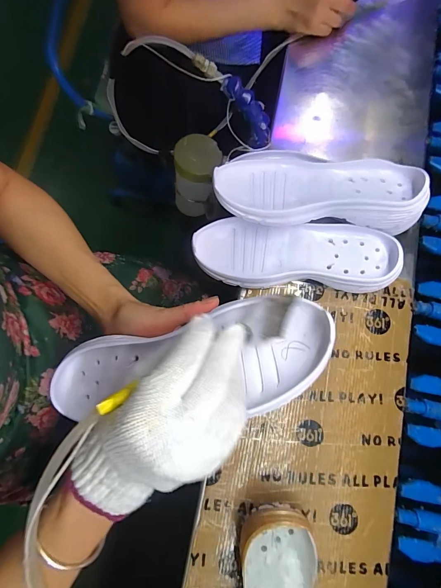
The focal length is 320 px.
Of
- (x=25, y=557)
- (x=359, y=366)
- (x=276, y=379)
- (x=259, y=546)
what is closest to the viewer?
(x=25, y=557)

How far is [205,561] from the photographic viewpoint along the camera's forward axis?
14.69 inches

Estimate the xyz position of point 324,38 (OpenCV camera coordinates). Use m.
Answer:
(0.166, -0.406, 0.514)

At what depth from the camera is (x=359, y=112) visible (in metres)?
0.495

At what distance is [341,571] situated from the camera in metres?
0.377

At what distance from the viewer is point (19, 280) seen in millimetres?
385

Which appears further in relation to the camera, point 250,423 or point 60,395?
point 250,423

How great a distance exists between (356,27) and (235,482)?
2.300 feet

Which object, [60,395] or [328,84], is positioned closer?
[60,395]

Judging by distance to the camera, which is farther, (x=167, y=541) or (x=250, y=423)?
(x=167, y=541)

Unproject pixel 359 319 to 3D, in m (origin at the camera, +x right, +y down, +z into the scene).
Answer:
(0.186, 0.034, 0.432)

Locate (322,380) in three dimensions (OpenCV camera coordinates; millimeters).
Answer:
(131, 111, 416)

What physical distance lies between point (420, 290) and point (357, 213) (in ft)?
0.611

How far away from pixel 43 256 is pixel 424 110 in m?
0.586

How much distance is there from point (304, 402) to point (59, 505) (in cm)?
28.4

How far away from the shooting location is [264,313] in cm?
26.6

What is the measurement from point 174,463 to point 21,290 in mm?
302

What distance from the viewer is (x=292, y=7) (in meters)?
0.482

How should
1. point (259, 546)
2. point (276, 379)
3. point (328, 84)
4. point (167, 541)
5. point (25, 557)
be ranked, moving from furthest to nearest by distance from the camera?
1. point (167, 541)
2. point (328, 84)
3. point (259, 546)
4. point (276, 379)
5. point (25, 557)

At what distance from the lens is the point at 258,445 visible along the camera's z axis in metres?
0.398

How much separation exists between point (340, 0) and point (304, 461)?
2.144ft

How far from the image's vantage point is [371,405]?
41.1 cm

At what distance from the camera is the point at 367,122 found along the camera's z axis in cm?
49.0
